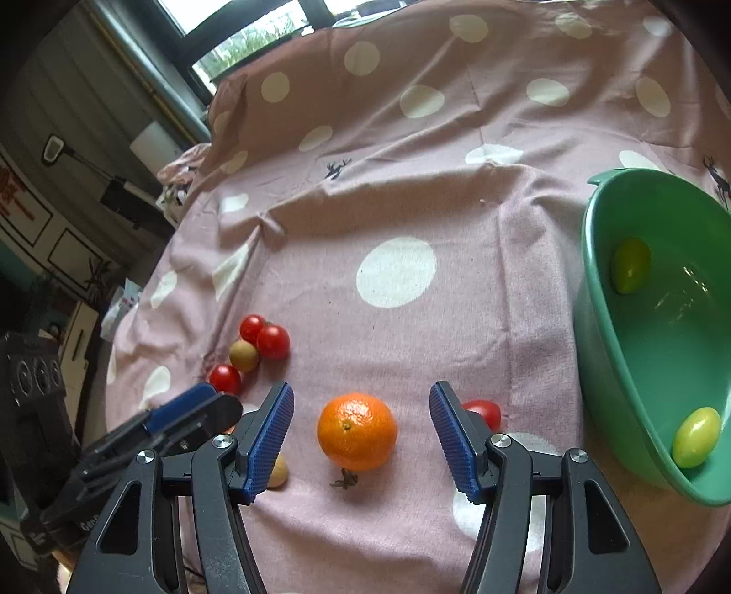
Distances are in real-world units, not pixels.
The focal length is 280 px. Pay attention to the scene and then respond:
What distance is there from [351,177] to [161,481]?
0.989 ft

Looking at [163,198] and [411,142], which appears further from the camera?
[163,198]

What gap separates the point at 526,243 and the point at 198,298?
356 mm

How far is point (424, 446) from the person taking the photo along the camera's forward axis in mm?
155

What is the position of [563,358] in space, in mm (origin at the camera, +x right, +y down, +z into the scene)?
(105, 24, 121)

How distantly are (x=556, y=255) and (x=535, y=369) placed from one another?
7.4cm

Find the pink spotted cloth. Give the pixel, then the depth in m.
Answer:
[411, 192], 0.238 m

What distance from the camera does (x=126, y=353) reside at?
0.326 m

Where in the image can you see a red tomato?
[484,411]

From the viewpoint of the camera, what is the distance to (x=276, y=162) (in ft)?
1.419

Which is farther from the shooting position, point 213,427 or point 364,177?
point 364,177

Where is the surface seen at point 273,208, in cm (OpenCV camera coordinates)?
(-10.5, -12.2, 29.8)

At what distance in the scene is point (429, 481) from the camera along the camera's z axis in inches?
5.61

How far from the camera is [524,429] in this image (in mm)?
124

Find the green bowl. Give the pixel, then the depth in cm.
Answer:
(594,283), 8.6 cm

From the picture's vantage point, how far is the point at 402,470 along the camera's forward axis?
0.501 feet

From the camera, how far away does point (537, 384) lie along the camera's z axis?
12.9 centimetres

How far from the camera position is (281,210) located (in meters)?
0.295

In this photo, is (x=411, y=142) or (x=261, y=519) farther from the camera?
(x=411, y=142)

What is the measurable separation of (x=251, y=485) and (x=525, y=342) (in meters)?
0.150
